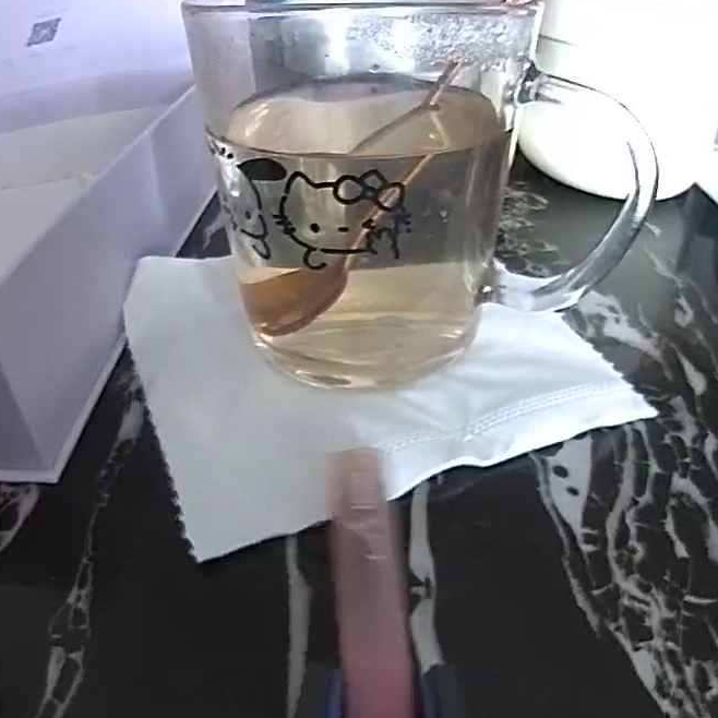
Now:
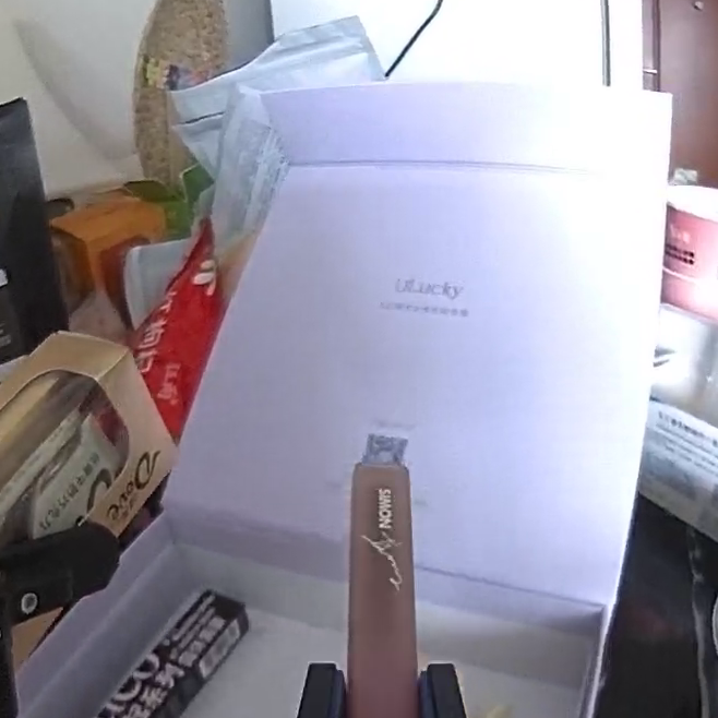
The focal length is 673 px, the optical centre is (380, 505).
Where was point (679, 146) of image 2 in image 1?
out of view
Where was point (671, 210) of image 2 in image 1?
out of view
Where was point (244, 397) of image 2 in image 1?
out of view
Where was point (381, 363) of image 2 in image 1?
out of view
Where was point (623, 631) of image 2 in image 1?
hidden
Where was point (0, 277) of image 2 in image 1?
out of view
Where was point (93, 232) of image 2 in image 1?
out of view
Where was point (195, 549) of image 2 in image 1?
out of view
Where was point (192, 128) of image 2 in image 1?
out of view
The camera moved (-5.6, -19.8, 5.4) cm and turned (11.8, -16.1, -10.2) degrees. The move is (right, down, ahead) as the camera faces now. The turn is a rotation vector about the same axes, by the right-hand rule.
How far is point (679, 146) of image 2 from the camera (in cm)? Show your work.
Match in image 1: out of view, so can't triangulate
Estimated depth ≈ 305.1 cm
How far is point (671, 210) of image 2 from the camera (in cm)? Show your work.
Match in image 1: out of view, so can't triangulate
Estimated depth ≈ 34.8 cm
